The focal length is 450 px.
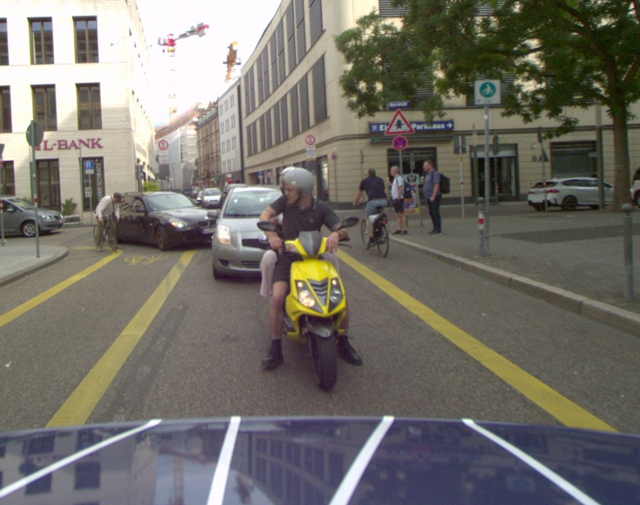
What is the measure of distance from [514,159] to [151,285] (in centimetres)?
2647

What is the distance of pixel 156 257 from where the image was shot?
10439mm

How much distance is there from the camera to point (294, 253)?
4.05 m

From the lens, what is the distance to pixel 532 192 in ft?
71.1

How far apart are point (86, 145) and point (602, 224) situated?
22.2 meters

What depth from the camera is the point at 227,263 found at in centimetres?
677

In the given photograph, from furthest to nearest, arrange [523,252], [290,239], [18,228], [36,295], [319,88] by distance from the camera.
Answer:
[319,88] > [18,228] > [523,252] > [36,295] > [290,239]

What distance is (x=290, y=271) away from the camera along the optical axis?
3641mm

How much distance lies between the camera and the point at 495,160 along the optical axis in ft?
96.5

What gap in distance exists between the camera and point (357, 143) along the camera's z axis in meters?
26.0

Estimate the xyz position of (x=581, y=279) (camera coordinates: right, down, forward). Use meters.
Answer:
(3.55, 0.32, 7.28)

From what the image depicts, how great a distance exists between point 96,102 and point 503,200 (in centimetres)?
2583

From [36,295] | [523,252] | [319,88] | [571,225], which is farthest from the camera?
[319,88]

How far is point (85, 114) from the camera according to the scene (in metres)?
27.1

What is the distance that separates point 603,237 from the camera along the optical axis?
35.3 ft

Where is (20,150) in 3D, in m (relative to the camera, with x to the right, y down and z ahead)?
(-16.11, -5.30, 21.25)

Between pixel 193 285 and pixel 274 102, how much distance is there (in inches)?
1588

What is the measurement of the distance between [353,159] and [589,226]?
14.8 metres

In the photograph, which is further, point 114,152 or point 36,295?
point 114,152

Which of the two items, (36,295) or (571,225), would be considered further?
(571,225)

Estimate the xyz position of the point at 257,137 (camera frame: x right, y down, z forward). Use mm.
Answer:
(-8263, -14810, 56413)

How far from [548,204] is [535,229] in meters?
9.61

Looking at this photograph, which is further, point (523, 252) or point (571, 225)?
point (571, 225)
